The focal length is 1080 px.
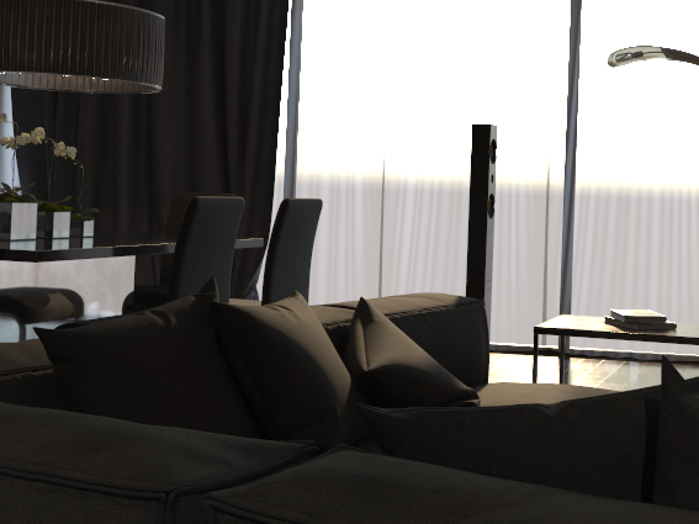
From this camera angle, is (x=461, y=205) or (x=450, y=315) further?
(x=461, y=205)

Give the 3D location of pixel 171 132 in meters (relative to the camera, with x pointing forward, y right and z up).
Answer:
(7.45, -1.16, 0.87)

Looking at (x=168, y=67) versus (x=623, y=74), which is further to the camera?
(x=168, y=67)

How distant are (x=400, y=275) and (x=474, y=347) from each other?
12.0ft

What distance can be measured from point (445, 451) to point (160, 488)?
1.13 feet

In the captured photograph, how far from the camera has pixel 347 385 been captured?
250cm

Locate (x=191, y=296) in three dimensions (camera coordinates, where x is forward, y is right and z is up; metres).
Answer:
(2.40, -0.33, -0.07)

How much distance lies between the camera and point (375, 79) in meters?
7.19

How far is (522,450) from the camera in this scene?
4.38ft

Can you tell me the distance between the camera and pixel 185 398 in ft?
7.13

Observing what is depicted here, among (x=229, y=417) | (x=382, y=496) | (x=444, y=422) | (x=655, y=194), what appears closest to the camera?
(x=382, y=496)

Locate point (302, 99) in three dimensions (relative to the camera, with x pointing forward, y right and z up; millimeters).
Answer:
(7319, -308, 1087)

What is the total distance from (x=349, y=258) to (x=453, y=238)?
0.72m

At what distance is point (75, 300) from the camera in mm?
4878

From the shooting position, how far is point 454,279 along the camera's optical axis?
7053 millimetres

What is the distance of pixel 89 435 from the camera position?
4.62 ft

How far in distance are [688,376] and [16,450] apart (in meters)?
5.30

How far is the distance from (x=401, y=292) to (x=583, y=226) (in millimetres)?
1279

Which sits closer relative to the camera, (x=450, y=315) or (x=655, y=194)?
(x=450, y=315)

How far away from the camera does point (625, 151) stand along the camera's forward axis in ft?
22.0

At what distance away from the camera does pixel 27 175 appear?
25.7 feet

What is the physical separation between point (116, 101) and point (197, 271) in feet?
12.0

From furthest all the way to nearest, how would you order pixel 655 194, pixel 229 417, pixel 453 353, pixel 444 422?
pixel 655 194 → pixel 453 353 → pixel 229 417 → pixel 444 422
